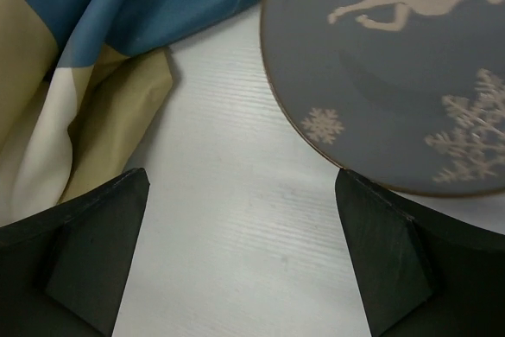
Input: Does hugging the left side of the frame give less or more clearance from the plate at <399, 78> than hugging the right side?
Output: more
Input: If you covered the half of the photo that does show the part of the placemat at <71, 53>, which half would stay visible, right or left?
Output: right
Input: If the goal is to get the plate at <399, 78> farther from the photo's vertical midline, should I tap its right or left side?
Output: left
